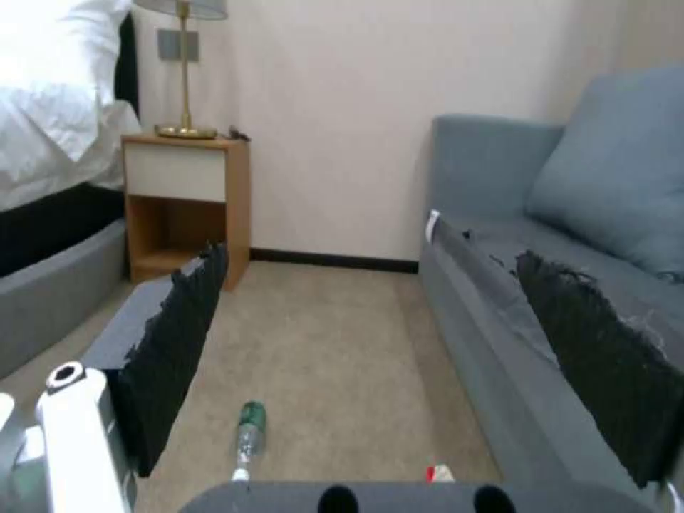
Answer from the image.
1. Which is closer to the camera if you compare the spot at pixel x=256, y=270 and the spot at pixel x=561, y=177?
the spot at pixel x=561, y=177
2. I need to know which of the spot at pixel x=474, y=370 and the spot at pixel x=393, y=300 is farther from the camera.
the spot at pixel x=393, y=300
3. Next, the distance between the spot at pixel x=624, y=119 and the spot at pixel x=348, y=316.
roughly 1.00 m
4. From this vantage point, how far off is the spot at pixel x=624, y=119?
roughly 1.06 m
